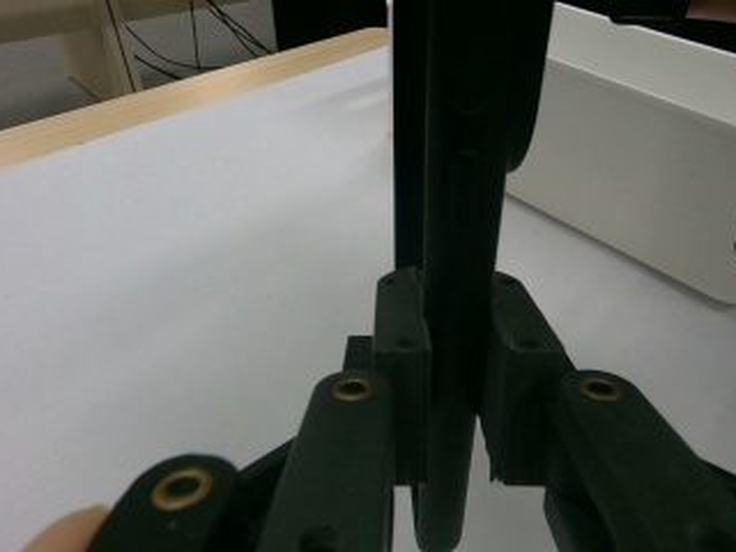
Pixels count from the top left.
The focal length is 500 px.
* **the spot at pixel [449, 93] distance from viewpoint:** 0.064m.
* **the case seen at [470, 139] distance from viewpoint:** 0.066m.
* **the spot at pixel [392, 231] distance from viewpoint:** 0.302m.
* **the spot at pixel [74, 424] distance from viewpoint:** 0.205m.
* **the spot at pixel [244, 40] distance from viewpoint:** 1.776m.
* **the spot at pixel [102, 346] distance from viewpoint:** 0.234m.
